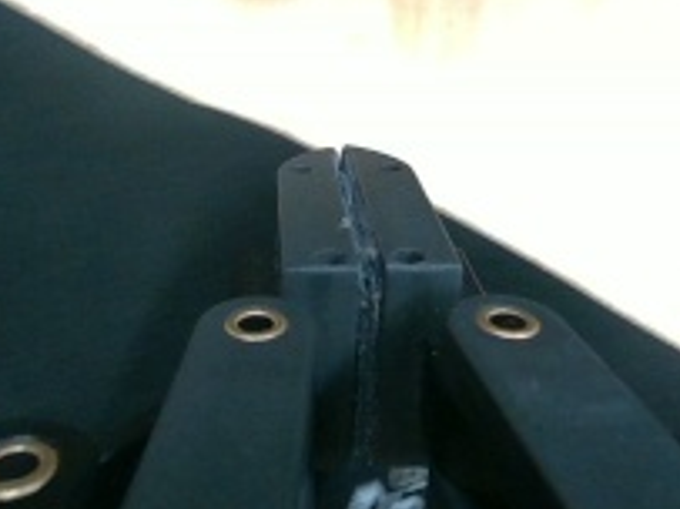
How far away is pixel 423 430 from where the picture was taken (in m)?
0.09

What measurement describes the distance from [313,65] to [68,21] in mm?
59

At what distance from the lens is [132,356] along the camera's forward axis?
0.393 feet

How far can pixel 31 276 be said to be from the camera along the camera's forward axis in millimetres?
123

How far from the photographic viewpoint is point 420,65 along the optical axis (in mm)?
188

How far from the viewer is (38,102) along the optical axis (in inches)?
5.89

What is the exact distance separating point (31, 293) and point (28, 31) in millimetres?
69

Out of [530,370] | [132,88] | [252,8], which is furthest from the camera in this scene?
[252,8]

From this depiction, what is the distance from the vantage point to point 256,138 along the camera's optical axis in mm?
161

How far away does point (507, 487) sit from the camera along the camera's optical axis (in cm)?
6.4

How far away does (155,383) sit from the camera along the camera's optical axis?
118 mm

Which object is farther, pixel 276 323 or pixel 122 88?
pixel 122 88

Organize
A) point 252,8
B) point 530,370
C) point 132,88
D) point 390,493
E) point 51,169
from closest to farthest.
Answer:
point 530,370
point 390,493
point 51,169
point 132,88
point 252,8

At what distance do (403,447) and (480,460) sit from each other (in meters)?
0.02

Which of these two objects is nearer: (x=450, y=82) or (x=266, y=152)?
(x=266, y=152)

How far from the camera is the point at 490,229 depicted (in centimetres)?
17.3

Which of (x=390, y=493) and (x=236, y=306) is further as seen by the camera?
(x=390, y=493)

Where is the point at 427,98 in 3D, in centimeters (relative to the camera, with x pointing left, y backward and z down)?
(-2.2, -18.4, -3.9)

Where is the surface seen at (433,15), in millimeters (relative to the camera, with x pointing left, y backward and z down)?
(-25, -199, -66)

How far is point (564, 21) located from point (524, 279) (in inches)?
3.63

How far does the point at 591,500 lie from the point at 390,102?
137mm

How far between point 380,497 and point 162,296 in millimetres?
51

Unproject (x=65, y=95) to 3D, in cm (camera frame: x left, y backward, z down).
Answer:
(6.0, -15.3, -3.5)
